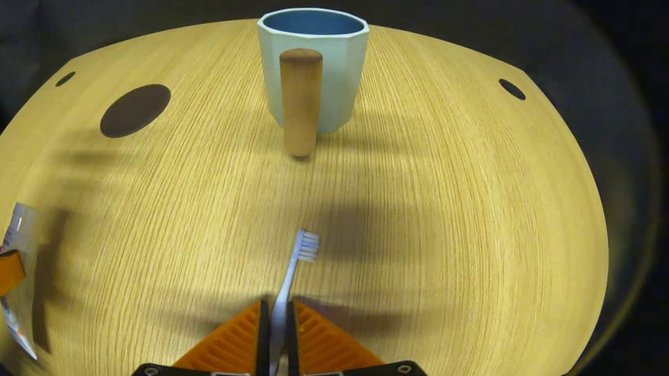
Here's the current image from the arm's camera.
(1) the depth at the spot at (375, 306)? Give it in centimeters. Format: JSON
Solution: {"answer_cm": 15}
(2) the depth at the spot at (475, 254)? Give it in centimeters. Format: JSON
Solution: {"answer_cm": 17}
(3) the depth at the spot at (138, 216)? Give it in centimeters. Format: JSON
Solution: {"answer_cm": 15}
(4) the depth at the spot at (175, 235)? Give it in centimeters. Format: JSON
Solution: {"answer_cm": 15}
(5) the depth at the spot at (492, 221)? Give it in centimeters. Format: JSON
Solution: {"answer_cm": 19}
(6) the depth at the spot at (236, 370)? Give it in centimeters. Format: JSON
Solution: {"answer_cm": 7}
